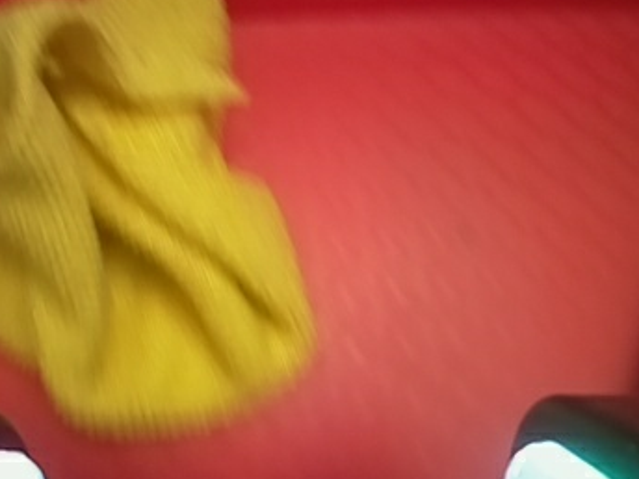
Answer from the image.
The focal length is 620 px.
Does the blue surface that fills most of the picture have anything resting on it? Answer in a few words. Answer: Yes, but the surface is red, not blue
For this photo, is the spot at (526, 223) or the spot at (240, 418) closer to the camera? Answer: The nearer one is the spot at (240, 418).
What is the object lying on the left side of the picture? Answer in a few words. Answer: A crumpled yellow cloth
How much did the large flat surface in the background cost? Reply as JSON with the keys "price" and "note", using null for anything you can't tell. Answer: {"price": null, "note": "The photo doesn't show what the surface cost."}
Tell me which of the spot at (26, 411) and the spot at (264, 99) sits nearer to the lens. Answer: The spot at (26, 411) is in front.
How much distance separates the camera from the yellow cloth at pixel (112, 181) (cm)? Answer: Approximately 10.6 cm.
